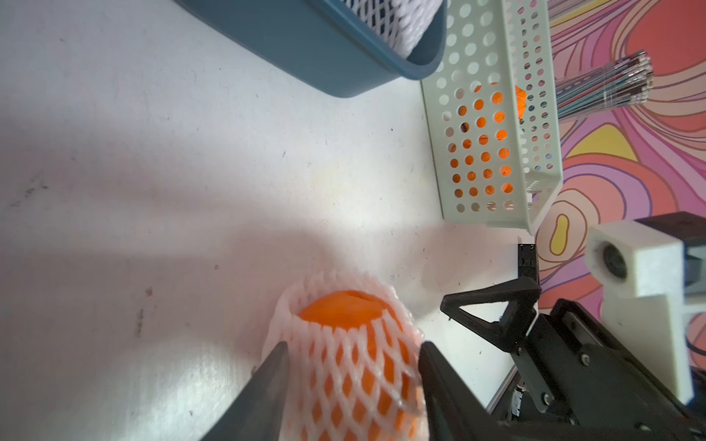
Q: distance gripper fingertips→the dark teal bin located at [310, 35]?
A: 12.7 cm
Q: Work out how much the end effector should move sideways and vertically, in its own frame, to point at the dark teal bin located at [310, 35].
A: left 2.0 cm, up 10.6 cm
